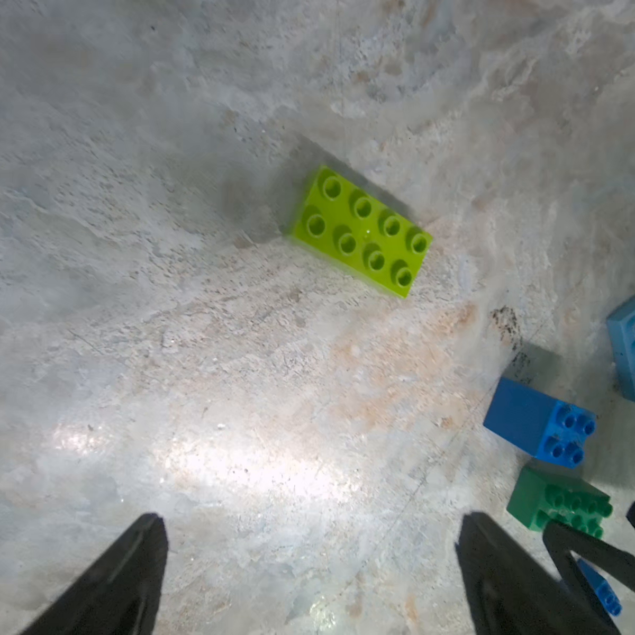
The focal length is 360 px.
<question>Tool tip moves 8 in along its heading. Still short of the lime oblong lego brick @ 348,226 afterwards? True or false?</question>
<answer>False.</answer>
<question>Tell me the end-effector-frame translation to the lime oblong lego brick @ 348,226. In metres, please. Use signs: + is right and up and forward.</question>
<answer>[0.016, 0.052, 0.100]</answer>
